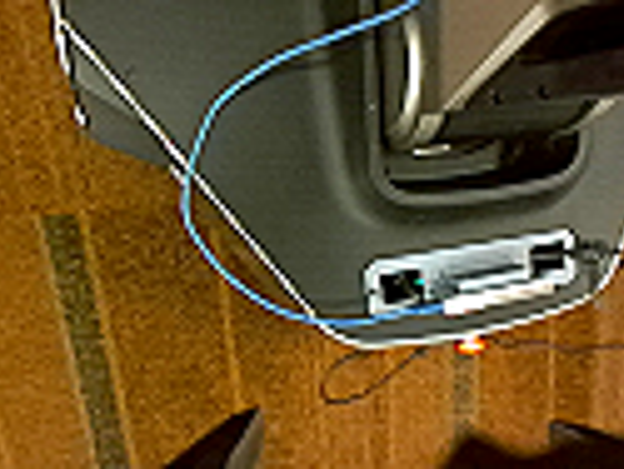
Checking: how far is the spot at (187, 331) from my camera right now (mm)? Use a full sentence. The spot at (187, 331) lies at roughly 726 millimeters from the camera.
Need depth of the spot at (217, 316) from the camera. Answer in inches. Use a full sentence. Relative to the camera, the spot at (217, 316) sits at a depth of 29.0 inches.
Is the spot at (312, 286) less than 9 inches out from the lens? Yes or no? no
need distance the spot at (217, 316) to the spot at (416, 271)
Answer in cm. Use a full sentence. The direct distance between the spot at (217, 316) and the spot at (416, 271) works out to 41.8 centimeters.
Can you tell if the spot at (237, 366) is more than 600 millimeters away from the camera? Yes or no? yes
